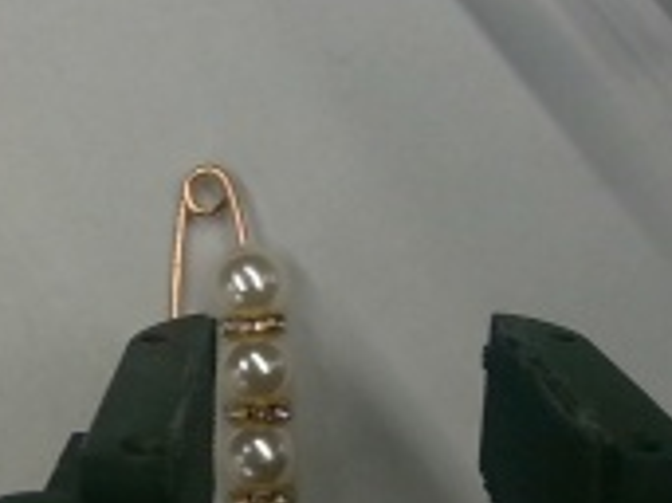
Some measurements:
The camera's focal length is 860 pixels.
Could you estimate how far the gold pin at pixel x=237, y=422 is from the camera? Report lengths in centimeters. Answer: 13 centimeters.
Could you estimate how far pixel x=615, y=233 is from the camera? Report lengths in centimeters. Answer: 14 centimeters.
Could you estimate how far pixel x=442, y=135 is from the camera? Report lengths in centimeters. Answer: 14 centimeters.
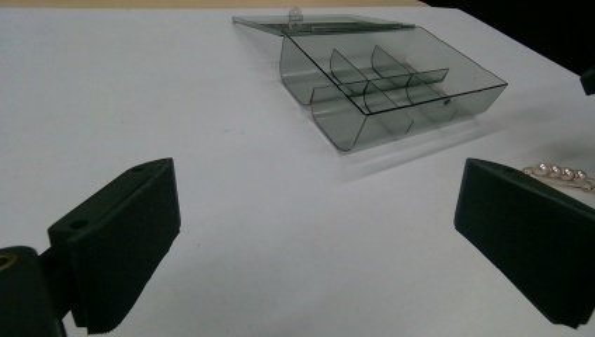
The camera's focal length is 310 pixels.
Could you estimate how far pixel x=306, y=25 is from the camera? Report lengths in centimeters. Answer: 39 centimeters.
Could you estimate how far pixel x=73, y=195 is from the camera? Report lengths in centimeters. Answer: 18 centimeters.
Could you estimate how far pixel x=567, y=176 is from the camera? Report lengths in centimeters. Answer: 28 centimeters.
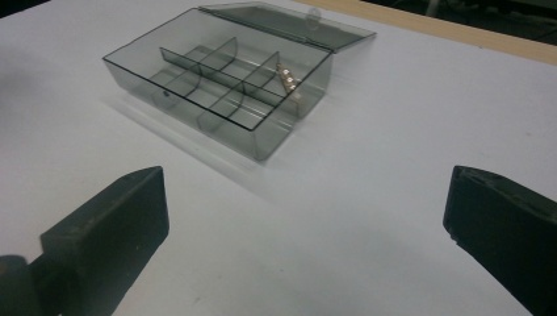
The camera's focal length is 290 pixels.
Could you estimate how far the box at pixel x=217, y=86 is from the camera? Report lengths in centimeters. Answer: 30 centimeters.
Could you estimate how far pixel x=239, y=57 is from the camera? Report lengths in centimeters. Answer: 33 centimeters.
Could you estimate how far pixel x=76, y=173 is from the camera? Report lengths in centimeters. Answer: 24 centimeters.
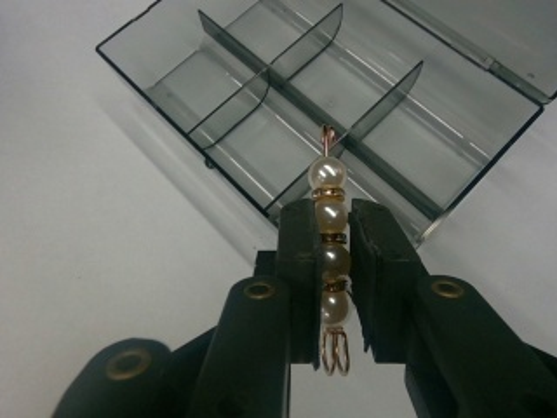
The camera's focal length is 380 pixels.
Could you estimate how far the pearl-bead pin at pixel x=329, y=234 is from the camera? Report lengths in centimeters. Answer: 9 centimeters.
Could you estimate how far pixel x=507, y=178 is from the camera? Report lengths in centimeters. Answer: 20 centimeters.
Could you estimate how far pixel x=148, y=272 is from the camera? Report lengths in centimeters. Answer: 20 centimeters.
